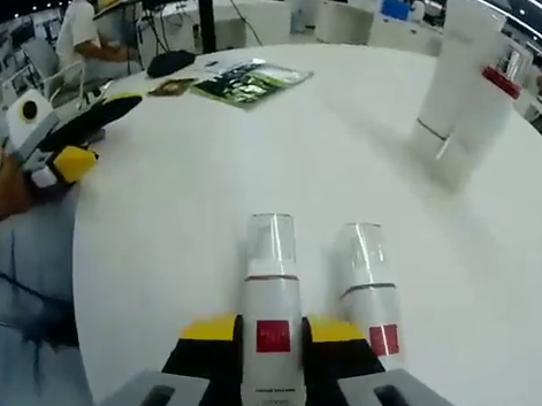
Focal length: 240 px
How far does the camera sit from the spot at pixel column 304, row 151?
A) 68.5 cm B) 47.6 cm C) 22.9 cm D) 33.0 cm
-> C
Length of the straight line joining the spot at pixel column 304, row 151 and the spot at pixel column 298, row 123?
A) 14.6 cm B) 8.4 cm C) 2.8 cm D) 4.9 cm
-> D
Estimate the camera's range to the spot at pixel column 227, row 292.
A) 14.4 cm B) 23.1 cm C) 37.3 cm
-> A
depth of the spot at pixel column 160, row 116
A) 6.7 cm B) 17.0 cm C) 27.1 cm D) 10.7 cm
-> C
